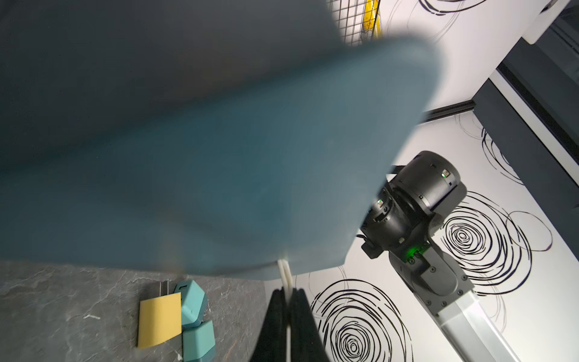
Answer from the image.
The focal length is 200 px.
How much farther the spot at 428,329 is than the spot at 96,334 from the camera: 42 cm.
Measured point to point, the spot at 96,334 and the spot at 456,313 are 38 cm apart.
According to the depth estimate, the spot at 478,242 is 64 cm from the camera.
